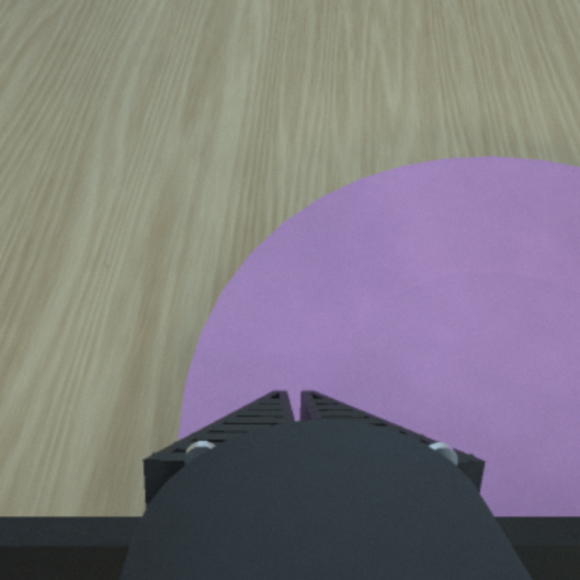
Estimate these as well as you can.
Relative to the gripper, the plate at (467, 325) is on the right.
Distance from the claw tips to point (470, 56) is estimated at 21.1 cm.
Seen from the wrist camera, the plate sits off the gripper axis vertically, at 0.4 cm up.
